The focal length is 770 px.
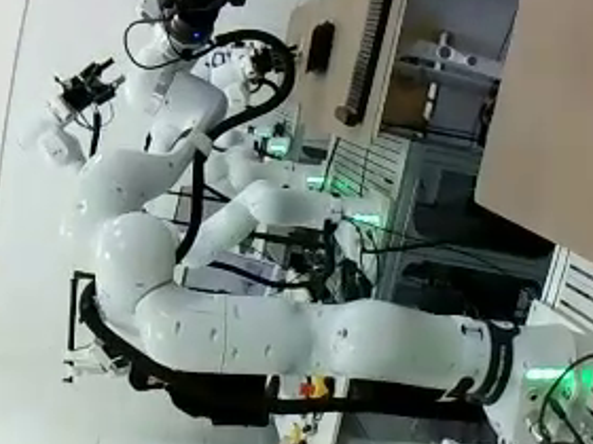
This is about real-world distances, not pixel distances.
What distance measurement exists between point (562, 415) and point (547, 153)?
1.242 ft

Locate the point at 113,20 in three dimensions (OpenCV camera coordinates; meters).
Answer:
(-1.287, -1.438, 5.210)

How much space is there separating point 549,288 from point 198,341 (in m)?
0.583

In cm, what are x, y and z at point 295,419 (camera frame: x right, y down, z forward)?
(-0.5, 65.8, 250.5)

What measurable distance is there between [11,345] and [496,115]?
16.549 ft

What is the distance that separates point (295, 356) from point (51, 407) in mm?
4275

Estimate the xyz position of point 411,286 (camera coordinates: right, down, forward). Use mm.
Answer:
(411, 227, 2711)

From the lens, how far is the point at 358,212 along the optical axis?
2.253 m

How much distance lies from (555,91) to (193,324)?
62.7 cm

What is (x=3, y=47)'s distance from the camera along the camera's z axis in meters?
5.105

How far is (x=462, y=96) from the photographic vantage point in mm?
3748

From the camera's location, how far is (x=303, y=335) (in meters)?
1.066

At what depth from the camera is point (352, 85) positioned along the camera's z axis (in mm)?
2210

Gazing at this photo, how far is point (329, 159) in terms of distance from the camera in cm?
299.1

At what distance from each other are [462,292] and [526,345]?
5.429 ft

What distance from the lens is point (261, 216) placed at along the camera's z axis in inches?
87.61

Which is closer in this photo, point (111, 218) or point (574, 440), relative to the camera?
point (574, 440)

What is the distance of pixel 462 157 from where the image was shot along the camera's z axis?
2192 mm

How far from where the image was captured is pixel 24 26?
510.4cm
